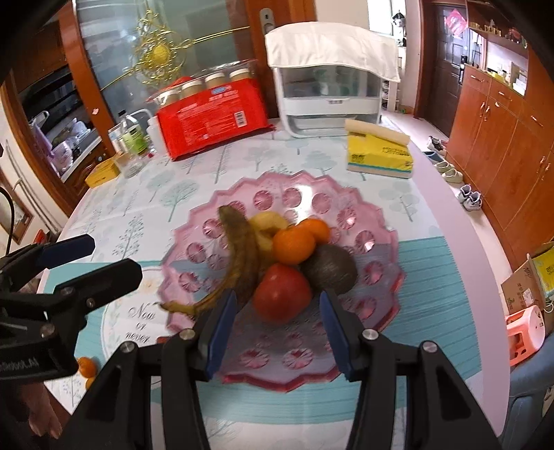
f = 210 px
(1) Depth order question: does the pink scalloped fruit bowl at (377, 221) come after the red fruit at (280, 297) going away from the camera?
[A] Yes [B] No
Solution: [A]
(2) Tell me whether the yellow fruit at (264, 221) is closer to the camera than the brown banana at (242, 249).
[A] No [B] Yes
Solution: [A]
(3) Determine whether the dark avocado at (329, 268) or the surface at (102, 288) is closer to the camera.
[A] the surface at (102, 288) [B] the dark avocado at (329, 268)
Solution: [A]
